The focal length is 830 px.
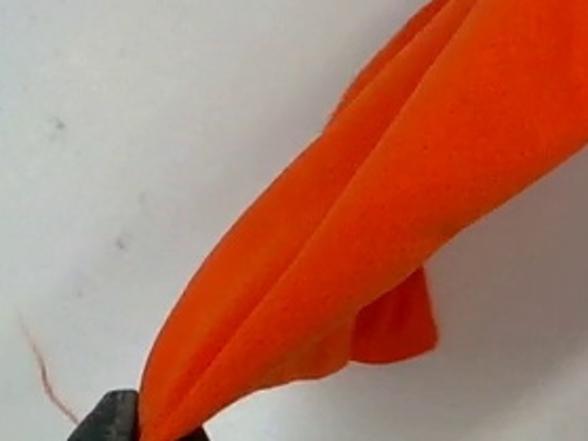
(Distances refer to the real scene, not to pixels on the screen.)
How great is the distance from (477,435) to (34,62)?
34.1 centimetres

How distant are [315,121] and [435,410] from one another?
17.4cm

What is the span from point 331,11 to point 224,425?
0.24m

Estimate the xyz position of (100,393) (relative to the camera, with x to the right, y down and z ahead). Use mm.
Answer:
(-111, 99, 459)

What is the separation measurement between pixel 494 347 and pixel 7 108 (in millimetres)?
320

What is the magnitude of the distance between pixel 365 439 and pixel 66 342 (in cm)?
18.0

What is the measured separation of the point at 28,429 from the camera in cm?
45.8

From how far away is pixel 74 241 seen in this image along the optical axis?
0.48 m

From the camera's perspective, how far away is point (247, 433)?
0.45m

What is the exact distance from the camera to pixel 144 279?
0.47 meters

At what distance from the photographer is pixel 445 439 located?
1.438ft

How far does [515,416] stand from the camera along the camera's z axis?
43.8 cm

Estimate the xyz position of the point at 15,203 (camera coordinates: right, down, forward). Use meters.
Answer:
(-0.170, -0.011, 0.491)

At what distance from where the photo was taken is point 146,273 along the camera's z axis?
473 millimetres

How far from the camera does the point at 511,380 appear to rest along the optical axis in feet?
1.45

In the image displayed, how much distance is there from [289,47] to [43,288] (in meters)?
0.20

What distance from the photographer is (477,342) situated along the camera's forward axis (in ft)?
1.47

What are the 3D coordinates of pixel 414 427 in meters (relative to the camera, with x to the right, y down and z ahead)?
(0.063, 0.110, 0.441)
